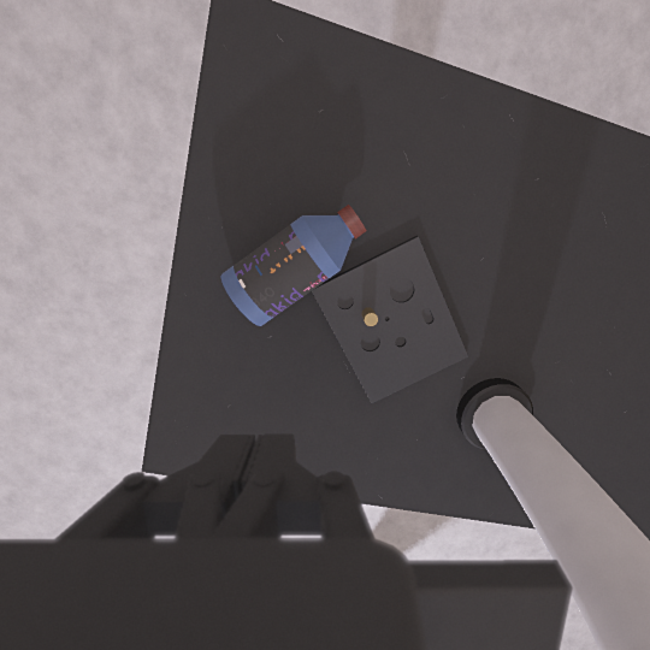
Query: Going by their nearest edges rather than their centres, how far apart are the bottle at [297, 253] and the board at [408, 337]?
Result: 0.01 metres
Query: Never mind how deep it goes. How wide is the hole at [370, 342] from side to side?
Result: 0.02 metres
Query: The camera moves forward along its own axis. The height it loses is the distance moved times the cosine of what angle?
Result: 18 degrees
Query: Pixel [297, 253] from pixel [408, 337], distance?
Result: 0.17 metres
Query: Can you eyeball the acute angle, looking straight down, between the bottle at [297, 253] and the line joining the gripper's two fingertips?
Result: 34 degrees
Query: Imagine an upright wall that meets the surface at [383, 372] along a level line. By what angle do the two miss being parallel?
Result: 90 degrees
